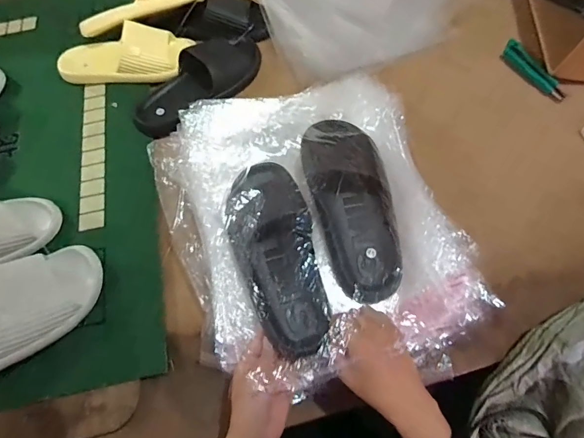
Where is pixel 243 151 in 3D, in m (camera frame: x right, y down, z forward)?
(-0.070, -0.099, 0.580)

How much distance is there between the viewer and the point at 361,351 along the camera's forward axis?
1.357 ft

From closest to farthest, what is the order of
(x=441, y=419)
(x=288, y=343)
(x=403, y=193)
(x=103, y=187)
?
(x=441, y=419) < (x=288, y=343) < (x=403, y=193) < (x=103, y=187)

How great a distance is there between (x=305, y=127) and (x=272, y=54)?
21.9cm

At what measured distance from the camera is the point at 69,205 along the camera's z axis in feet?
2.058

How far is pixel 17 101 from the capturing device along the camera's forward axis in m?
0.735

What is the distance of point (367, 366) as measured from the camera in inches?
16.08

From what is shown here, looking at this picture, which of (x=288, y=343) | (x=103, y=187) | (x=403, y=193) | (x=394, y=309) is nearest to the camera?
(x=288, y=343)

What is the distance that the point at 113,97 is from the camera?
0.721 metres

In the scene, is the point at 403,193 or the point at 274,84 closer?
the point at 403,193

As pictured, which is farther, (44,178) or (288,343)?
(44,178)

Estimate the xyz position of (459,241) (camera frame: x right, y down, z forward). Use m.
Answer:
(0.225, 0.030, 0.511)

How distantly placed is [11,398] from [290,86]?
2.043 ft

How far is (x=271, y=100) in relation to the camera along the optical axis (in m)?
0.629

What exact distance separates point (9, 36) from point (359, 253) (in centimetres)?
83.6

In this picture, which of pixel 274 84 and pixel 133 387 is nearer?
pixel 133 387

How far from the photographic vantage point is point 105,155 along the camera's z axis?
2.178 ft

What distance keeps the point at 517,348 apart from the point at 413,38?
54.7 centimetres

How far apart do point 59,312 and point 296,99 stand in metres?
0.454

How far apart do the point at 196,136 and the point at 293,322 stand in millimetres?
308

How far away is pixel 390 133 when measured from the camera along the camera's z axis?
1.903 feet

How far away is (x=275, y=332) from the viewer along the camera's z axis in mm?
473

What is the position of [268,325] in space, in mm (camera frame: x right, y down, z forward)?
(-28, 130, 479)
